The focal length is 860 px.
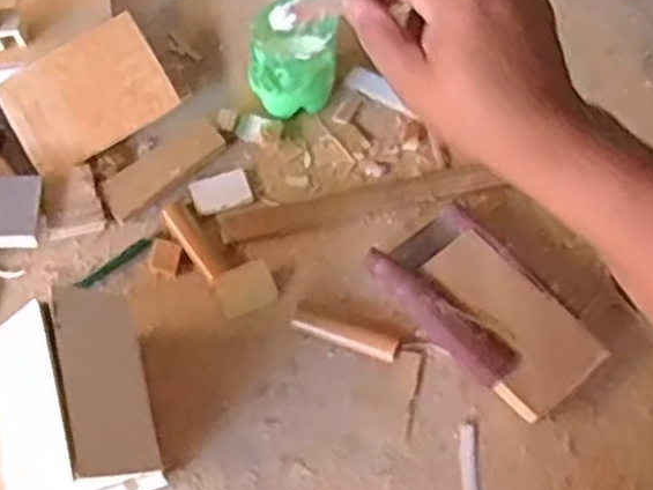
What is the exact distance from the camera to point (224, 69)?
2.036 feet

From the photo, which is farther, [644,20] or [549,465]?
[644,20]

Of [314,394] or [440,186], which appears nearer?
[314,394]

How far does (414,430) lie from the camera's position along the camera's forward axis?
1.701ft

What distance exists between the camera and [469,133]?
408 mm

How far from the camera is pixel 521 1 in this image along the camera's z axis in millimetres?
400

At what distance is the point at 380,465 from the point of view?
50.4cm

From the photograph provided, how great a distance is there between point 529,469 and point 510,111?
220mm

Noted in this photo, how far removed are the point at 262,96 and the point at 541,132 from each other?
0.793 feet

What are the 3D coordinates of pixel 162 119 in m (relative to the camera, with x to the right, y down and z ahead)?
(-0.116, -0.088, 0.596)

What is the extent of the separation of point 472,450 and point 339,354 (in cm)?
9.0

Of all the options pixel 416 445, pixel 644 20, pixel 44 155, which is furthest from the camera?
pixel 644 20

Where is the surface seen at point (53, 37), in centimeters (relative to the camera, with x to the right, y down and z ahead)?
(-19.8, -15.1, 59.9)

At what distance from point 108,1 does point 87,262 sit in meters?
0.21

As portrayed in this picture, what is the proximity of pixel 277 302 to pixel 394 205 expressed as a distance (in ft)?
0.34

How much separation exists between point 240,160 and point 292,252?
0.08 meters

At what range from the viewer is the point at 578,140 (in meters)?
0.39

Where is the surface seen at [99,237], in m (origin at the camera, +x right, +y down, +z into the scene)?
(-0.149, -0.004, 0.555)

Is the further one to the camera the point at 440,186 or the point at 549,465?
the point at 440,186

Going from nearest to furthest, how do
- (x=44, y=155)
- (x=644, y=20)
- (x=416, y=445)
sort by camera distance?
(x=416, y=445), (x=44, y=155), (x=644, y=20)

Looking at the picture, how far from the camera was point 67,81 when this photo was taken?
1.913ft

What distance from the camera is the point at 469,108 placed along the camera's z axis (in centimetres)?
40.2

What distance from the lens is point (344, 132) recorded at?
0.60m
